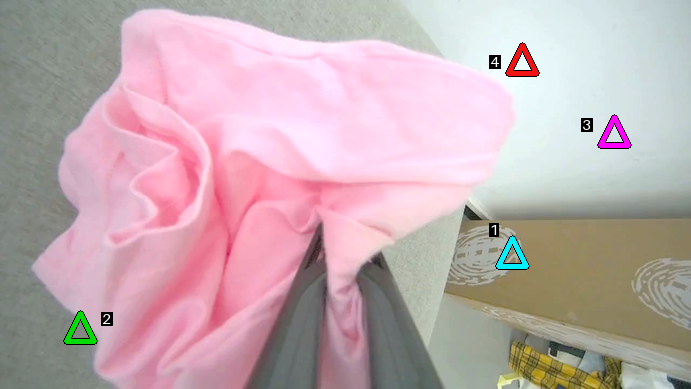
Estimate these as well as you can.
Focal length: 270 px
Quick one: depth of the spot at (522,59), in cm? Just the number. 42.2
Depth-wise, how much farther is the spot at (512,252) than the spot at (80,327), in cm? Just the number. 56.0
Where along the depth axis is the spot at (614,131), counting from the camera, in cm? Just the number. 46.1
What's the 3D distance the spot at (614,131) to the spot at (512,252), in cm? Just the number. 34.7
